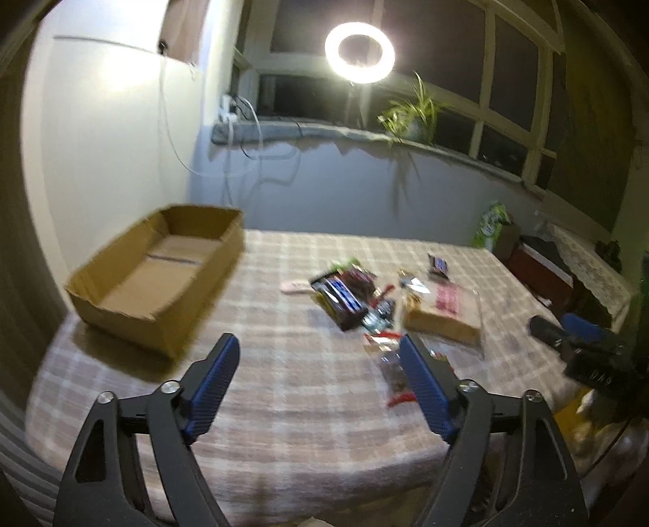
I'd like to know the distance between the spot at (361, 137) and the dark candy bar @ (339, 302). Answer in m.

0.659

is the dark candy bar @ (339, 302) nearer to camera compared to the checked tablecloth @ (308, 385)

no

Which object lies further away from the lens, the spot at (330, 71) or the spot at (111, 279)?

spot at (330, 71)

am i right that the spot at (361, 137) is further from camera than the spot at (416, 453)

yes

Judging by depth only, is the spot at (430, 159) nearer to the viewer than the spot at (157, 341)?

no

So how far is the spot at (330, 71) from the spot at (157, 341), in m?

1.592

